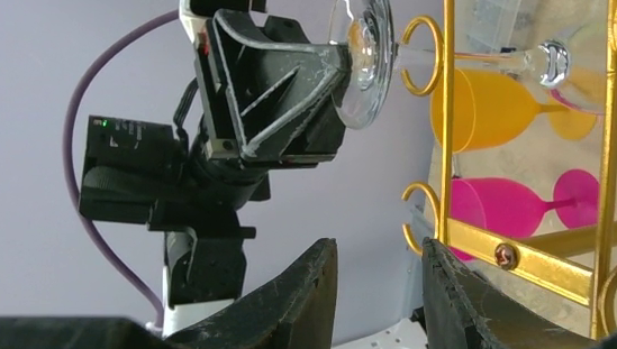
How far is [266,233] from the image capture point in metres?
0.83

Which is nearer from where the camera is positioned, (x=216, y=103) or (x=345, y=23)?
(x=345, y=23)

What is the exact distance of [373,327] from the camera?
1.00m

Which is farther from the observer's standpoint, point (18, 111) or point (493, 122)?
point (18, 111)

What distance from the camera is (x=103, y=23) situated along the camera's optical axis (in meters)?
0.64

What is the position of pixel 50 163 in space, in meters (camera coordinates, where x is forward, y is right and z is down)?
(0.694, -0.334, -0.015)

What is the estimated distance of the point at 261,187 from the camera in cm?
39.3

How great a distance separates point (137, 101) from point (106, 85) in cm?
4.2

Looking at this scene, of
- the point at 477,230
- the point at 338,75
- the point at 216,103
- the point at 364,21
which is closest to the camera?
the point at 477,230

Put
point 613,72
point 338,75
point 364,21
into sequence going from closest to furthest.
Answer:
point 613,72
point 364,21
point 338,75

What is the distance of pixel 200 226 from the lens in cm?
37.7

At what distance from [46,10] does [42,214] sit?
27.2 centimetres

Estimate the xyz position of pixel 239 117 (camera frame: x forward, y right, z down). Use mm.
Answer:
(282, -37, -32)

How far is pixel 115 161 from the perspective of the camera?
342mm

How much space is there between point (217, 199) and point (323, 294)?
28.0 cm

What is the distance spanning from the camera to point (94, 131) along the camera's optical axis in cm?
33.7

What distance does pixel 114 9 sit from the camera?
63.9 cm

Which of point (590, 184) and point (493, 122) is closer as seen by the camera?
point (493, 122)

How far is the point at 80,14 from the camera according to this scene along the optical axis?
63.2cm

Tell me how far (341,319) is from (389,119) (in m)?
0.41

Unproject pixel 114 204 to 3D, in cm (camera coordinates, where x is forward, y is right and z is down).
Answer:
(35.5, -13.0, 2.0)

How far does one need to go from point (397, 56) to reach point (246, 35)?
0.12m

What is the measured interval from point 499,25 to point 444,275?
567 mm
